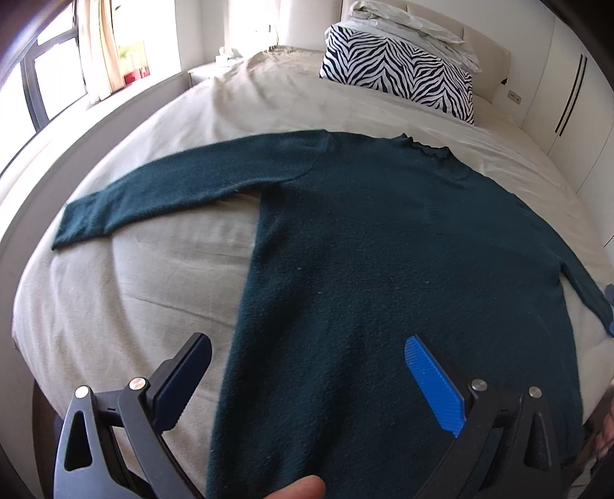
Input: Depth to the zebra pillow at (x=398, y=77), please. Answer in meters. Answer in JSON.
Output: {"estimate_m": 0.543}
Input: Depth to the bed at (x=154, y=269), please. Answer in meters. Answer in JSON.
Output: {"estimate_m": 0.184}
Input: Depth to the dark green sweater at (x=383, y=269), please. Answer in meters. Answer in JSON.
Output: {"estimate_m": 0.195}
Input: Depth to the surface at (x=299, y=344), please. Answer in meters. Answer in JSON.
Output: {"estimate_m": 0.158}
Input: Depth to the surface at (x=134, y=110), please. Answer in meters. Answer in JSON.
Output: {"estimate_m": 0.812}
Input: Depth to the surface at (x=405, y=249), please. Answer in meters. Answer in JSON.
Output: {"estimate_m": 0.209}
